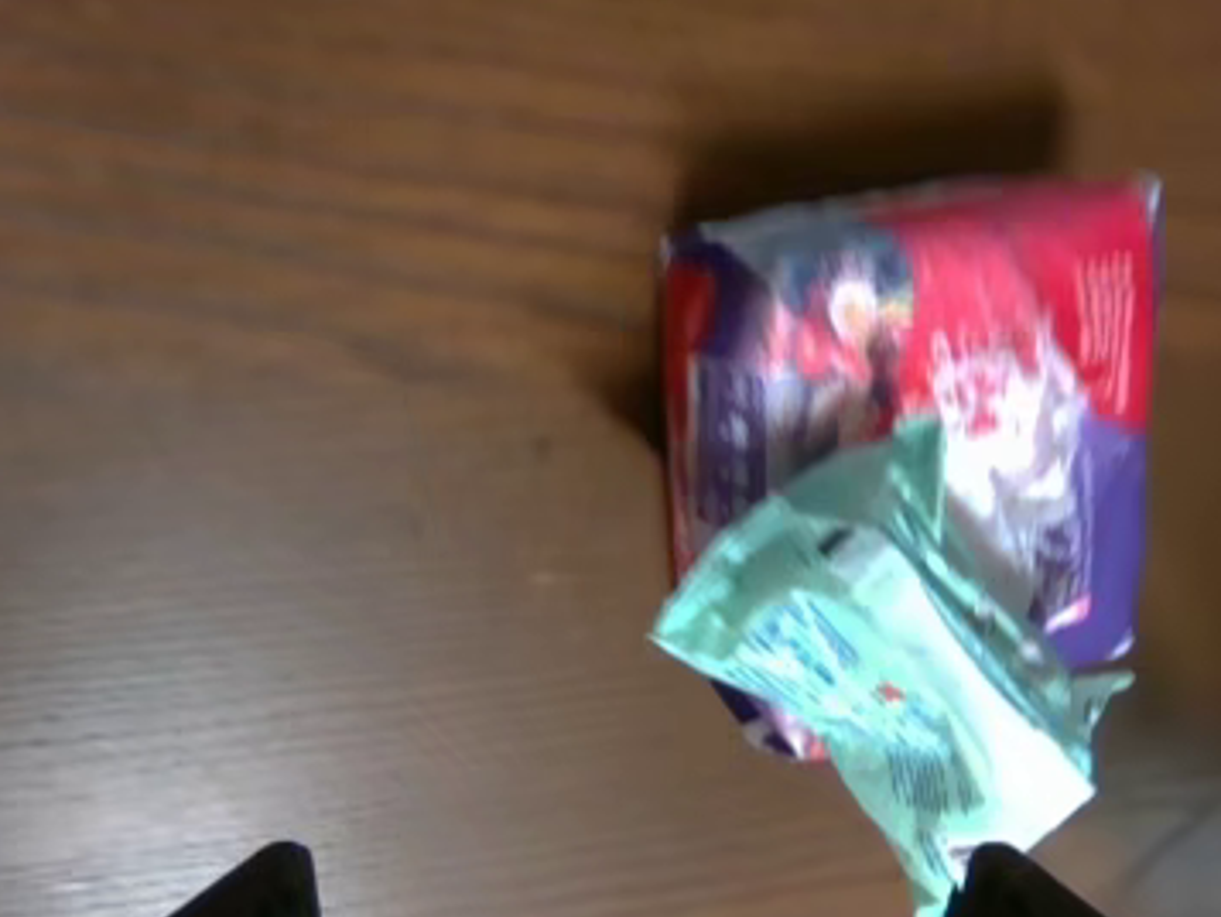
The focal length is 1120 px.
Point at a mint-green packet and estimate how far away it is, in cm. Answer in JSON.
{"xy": [843, 610], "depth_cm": 23.4}
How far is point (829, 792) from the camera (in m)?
0.356
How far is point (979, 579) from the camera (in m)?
0.265
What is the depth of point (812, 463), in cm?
25.7
